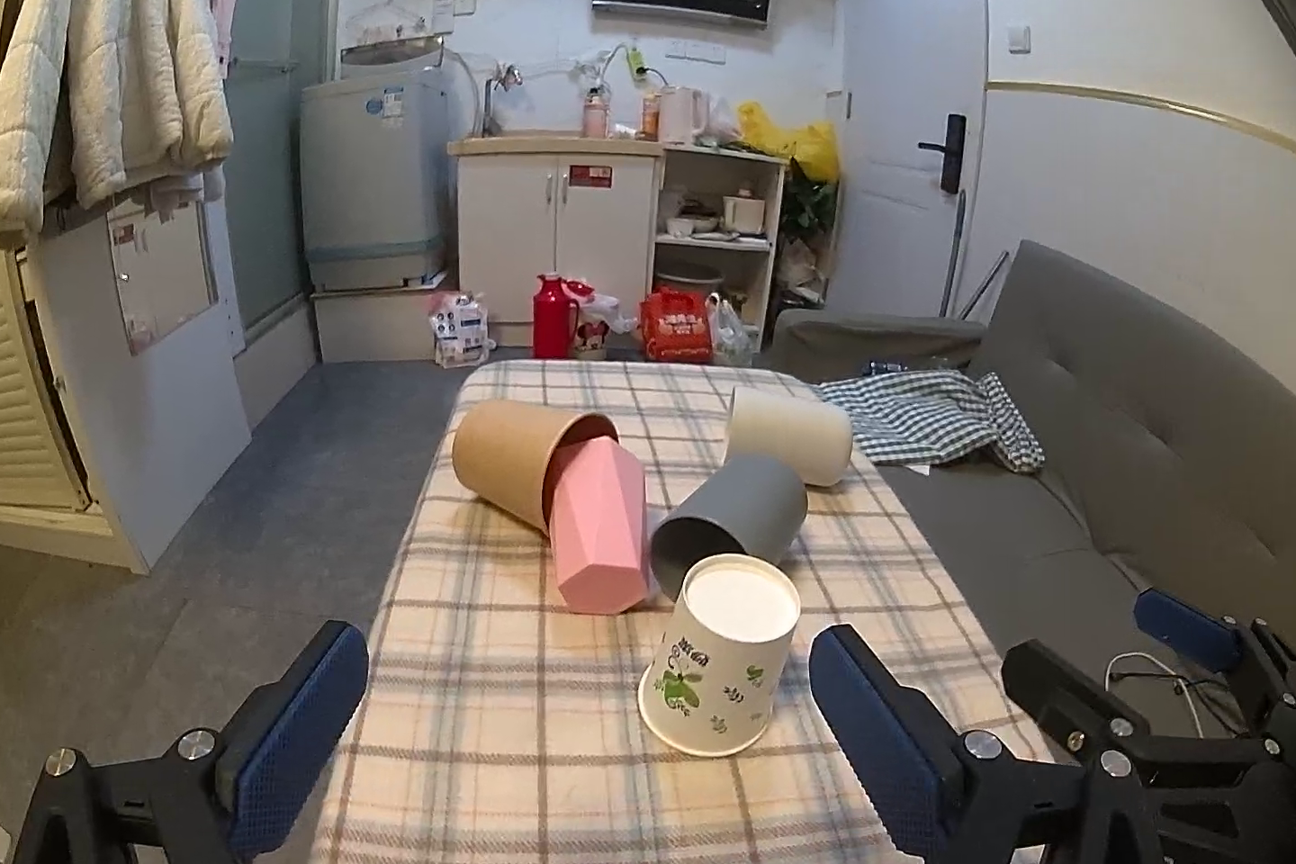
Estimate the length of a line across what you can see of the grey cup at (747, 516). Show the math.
Actual span ≈ 11.4 cm
Endpoints: (663, 590), (796, 474)
Span in pixels = sqrt((796 - 663)^2 + (590 - 474)^2) = 176 px
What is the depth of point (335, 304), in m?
1.856
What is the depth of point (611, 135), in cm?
178.8
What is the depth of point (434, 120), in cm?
165.5
